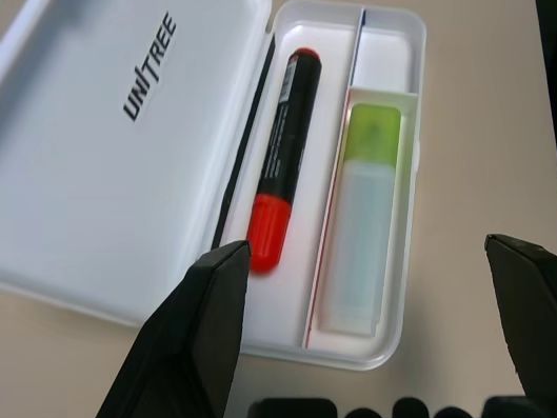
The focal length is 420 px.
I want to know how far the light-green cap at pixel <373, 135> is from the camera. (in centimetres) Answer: Approximately 20.1 centimetres
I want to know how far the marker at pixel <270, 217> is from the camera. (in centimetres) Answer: Approximately 18.0 centimetres
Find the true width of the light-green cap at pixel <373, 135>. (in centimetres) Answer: Approximately 2.5 centimetres
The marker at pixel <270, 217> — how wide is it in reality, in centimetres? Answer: Approximately 1.6 centimetres
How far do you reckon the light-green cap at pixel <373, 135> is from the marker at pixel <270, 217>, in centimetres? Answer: Approximately 6.5 centimetres
